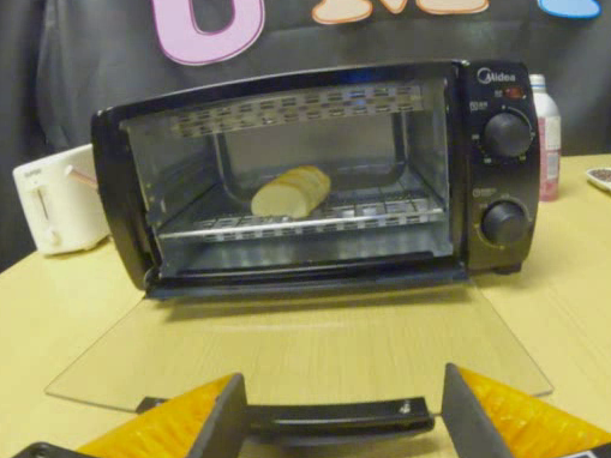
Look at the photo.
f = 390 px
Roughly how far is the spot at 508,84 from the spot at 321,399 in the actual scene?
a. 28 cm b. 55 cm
a
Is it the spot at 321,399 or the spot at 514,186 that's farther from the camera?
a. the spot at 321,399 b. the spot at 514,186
b
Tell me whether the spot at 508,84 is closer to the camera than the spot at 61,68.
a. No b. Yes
b
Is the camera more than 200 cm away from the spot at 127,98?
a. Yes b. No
b
